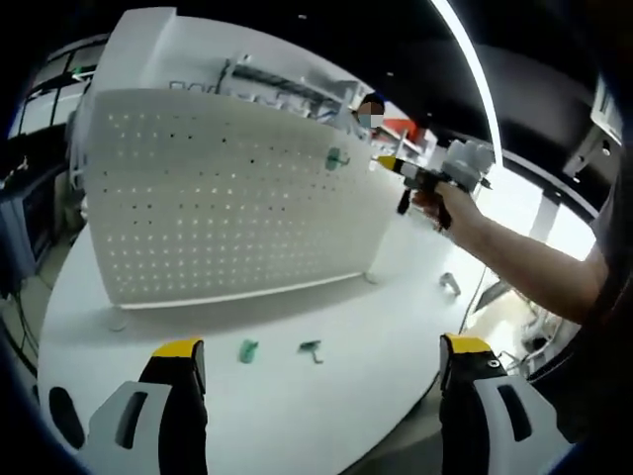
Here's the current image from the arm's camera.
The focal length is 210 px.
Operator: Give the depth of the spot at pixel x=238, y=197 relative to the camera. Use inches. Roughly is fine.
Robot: Roughly 12 in
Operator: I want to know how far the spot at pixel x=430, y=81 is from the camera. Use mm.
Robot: Roughly 2134 mm
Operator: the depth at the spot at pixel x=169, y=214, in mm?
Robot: Roughly 255 mm
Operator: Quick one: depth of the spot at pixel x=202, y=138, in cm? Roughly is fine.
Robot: Roughly 23 cm
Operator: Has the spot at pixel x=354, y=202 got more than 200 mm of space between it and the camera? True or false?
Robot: True
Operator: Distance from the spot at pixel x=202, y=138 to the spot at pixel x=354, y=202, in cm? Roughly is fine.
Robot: Roughly 35 cm
